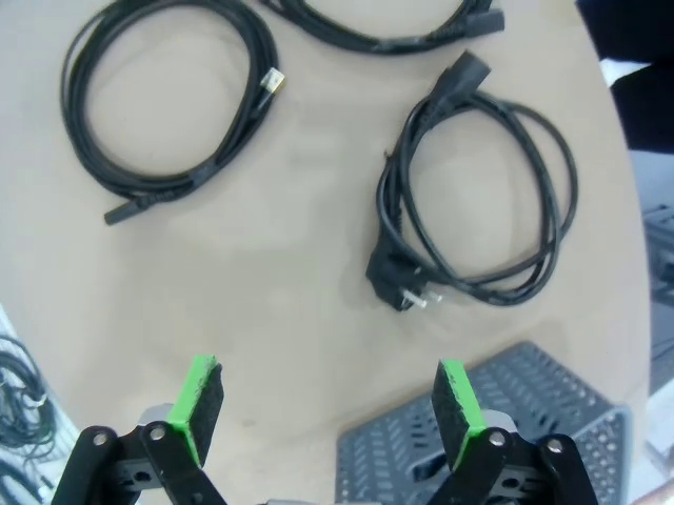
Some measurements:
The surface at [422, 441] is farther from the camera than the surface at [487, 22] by 40 mm.
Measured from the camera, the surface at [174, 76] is 237 mm away.
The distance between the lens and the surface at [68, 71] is 227 mm.
